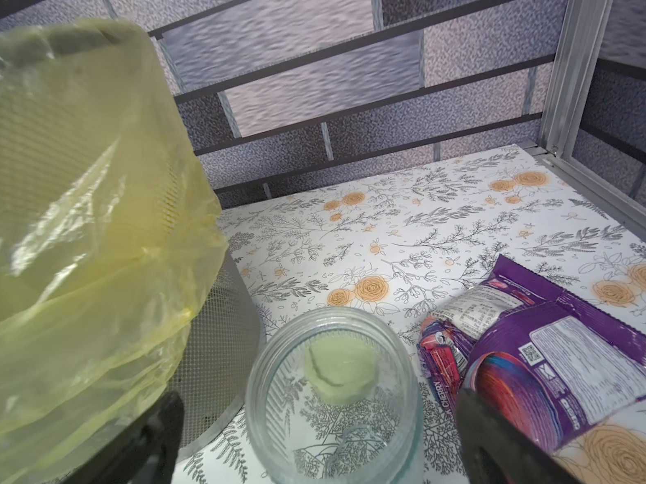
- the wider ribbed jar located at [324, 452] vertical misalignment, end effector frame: down: 14.7 centimetres
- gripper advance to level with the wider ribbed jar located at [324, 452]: 6.7 centimetres
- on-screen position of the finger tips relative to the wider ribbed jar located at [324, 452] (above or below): above
